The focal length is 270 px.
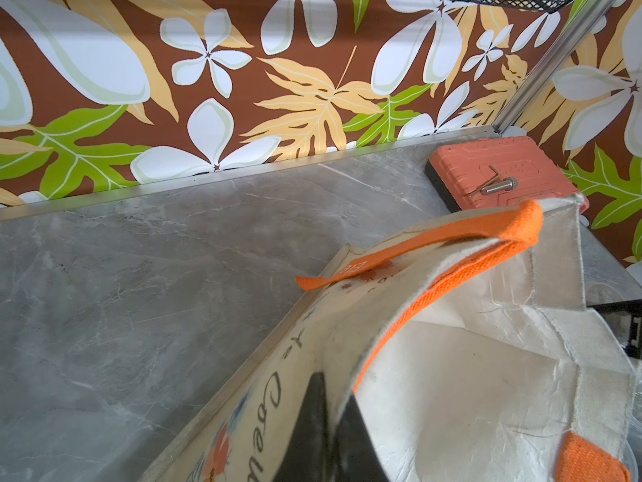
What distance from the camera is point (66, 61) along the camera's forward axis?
27.7 cm

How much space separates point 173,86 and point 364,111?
1.021 ft

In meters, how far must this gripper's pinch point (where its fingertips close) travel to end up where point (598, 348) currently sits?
0.237

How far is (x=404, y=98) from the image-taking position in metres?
0.512

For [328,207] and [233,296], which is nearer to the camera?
[233,296]

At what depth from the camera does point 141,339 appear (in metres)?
0.303

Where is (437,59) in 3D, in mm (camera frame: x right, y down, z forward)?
(207, -302, 472)

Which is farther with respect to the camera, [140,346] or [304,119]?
[304,119]

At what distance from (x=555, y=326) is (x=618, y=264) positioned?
0.518 metres

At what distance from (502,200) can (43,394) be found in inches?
25.09

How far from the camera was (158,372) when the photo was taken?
0.955ft

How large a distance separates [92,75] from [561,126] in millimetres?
871

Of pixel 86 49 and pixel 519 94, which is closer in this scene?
pixel 86 49

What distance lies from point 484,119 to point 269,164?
0.580 m

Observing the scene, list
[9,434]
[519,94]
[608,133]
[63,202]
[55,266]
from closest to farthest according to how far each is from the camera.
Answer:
[9,434] < [55,266] < [63,202] < [608,133] < [519,94]

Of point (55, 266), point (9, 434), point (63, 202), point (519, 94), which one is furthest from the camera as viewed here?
point (519, 94)

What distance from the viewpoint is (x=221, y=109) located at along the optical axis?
384 millimetres

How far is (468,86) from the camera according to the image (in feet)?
1.847

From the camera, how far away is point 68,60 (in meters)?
0.277

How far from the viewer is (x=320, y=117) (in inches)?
18.42

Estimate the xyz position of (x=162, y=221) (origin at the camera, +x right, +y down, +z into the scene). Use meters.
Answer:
(-0.218, -0.026, 0.378)

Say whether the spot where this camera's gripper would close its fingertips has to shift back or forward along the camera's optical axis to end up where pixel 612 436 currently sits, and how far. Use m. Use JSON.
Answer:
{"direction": "forward", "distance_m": 0.091}

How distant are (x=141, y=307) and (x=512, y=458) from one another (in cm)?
38.7

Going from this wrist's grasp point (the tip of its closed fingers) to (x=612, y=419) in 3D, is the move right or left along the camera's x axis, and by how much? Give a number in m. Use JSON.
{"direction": "right", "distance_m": 0.207}

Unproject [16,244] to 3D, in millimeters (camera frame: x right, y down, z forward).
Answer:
(-360, 3, 327)

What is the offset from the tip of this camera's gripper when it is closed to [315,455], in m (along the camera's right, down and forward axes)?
(-0.004, -0.003, -0.033)

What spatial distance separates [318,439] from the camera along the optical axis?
67 millimetres
